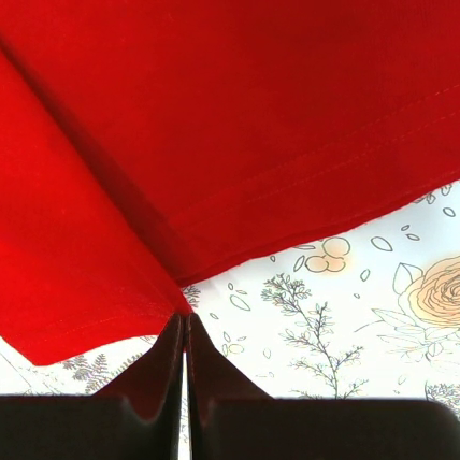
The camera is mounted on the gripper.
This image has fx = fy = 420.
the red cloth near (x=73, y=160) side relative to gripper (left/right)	left
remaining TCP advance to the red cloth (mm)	25
